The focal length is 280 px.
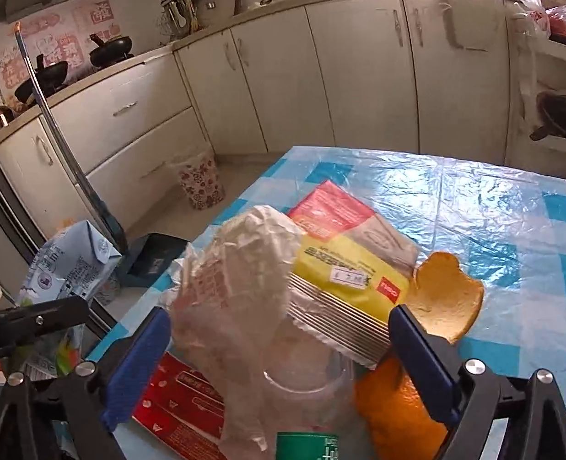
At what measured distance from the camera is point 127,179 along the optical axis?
1136mm

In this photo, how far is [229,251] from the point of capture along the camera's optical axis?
0.146 m

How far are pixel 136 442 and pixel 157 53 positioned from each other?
4.937ft

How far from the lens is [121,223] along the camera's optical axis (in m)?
1.148

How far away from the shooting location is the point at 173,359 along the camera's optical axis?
0.204m

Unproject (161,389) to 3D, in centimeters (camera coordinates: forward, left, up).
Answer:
(18.2, 9.6, -12.6)

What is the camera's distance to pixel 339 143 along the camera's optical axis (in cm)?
117.1

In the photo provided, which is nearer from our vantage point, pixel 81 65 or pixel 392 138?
pixel 392 138

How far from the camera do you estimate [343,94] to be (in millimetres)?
1006

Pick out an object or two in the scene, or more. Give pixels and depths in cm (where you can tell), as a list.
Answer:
- crumpled plastic bag [233, 293]: 13.7 cm
- table [553, 224]

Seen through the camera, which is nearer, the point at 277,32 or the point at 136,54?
the point at 277,32

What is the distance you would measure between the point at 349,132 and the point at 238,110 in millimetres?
562

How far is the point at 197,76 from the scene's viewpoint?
1245 millimetres

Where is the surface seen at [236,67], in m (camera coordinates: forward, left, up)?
(1.123, 0.211, 0.746)

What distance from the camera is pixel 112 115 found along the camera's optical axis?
1000 mm

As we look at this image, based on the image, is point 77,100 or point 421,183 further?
point 77,100

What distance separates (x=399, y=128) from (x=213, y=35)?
3.031ft

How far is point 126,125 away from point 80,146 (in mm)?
245
